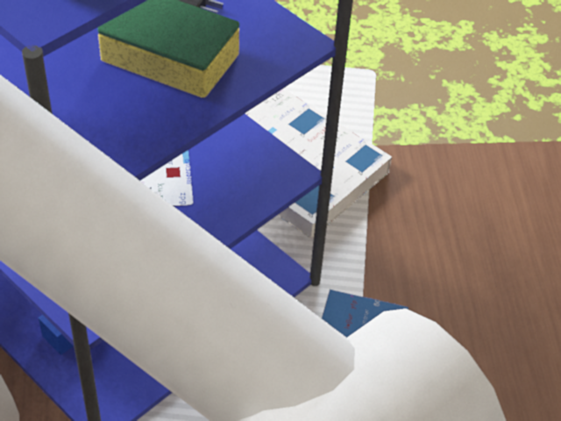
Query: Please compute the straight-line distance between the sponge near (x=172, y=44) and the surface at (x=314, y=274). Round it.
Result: 41 cm
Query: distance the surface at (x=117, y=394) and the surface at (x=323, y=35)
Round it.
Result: 45 cm
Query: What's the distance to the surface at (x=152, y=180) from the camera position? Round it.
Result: 114 cm
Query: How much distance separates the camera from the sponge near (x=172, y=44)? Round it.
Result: 95 cm
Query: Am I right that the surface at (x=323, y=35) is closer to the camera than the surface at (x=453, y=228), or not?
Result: yep
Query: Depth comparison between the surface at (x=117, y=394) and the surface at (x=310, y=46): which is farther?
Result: the surface at (x=117, y=394)
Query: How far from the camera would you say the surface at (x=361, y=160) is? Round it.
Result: 139 cm
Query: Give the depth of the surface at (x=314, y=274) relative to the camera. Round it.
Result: 127 cm
